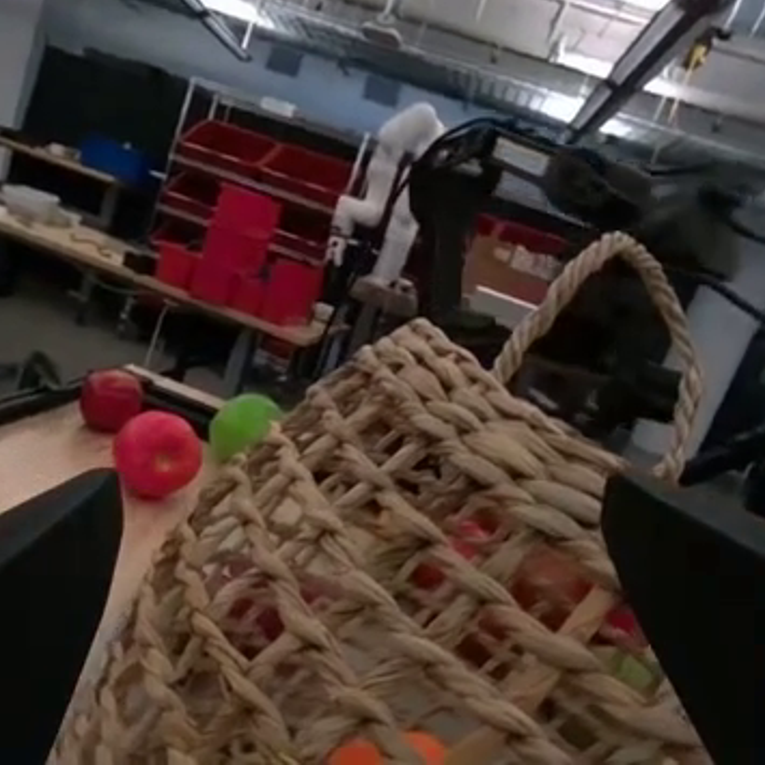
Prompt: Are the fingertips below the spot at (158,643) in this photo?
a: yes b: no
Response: b

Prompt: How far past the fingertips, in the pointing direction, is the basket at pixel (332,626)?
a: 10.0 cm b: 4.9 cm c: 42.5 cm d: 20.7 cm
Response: b

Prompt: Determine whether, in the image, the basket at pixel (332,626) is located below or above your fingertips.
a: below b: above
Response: a

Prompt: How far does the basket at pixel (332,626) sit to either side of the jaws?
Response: 0.5 cm left

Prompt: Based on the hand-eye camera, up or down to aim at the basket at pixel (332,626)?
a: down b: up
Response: a

